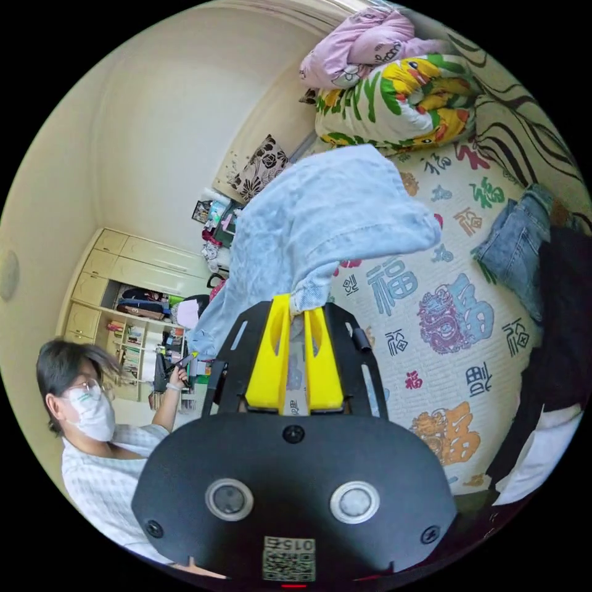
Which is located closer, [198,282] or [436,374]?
[436,374]

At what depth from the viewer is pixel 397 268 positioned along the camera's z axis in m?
0.46

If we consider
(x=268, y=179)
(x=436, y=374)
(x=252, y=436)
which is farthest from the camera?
(x=268, y=179)

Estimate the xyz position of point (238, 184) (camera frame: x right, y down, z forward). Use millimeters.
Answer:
(-579, -1110, 1414)

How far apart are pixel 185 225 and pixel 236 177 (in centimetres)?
129.0

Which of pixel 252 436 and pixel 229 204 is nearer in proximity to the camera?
pixel 252 436

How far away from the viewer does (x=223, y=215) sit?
165.3 centimetres

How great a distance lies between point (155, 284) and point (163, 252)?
59.1 centimetres

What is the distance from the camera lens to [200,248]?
2.54m

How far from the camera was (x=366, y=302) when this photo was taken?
52.7 centimetres

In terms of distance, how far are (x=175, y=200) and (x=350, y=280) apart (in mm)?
2489

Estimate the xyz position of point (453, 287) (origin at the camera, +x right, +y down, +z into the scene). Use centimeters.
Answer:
(37.7, -3.2, 32.7)

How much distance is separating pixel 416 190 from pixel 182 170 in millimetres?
2305

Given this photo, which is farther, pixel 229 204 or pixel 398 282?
pixel 229 204

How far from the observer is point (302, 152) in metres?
1.26

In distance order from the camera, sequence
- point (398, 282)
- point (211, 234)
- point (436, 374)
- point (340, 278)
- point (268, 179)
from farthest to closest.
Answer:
point (211, 234) > point (268, 179) > point (340, 278) > point (398, 282) > point (436, 374)

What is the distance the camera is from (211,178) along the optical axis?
62.72 inches

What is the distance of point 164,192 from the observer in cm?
160.9

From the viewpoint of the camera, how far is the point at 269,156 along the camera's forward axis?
1.19 meters

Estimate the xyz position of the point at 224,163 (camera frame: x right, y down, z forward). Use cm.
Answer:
(-79.6, -144.6, 142.2)

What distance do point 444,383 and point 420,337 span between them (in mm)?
130

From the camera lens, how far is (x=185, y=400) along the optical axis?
75.65 inches

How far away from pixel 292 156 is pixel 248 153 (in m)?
0.44
